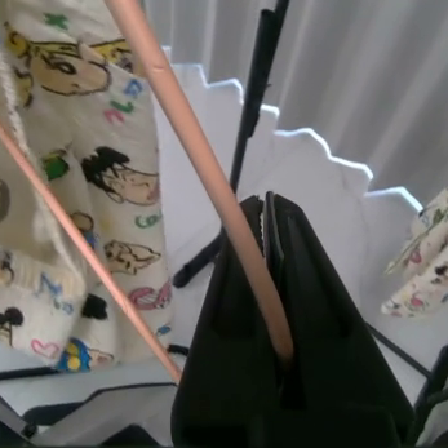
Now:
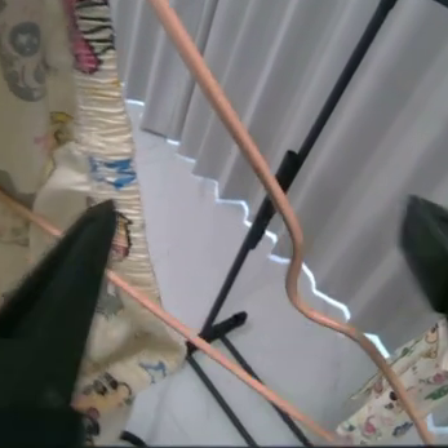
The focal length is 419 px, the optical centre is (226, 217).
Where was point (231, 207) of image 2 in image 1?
[222, 89]
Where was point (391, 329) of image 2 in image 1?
[419, 180]
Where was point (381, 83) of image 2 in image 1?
out of view
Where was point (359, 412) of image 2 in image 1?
[403, 289]
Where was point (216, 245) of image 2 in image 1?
[215, 137]
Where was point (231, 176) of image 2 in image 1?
[213, 54]
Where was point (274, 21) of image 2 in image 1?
out of view
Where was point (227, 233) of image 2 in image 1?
[224, 119]
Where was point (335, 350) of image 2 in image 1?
[362, 215]
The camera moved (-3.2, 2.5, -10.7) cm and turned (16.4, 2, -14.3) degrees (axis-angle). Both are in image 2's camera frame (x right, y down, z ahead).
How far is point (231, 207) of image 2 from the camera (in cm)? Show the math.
Match in image 1: (222, 89)
Lens distortion: small
Without the rotation = (222, 89) rotated by (-16.4, -2, 14.3) degrees = (224, 213)
Parallax in x = 224 - 231 = -7 px, too small to triangulate
Estimated depth ≈ 179.5 cm
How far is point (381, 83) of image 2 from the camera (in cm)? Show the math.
Match in image 1: out of view, so can't triangulate
Estimated depth ≈ 124.1 cm
